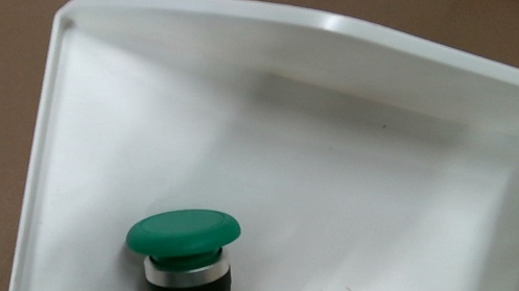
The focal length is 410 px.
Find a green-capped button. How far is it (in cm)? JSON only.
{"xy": [182, 240], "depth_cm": 14.0}
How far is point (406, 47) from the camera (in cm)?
10.2
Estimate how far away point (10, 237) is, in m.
0.22
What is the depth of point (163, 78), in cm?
15.9
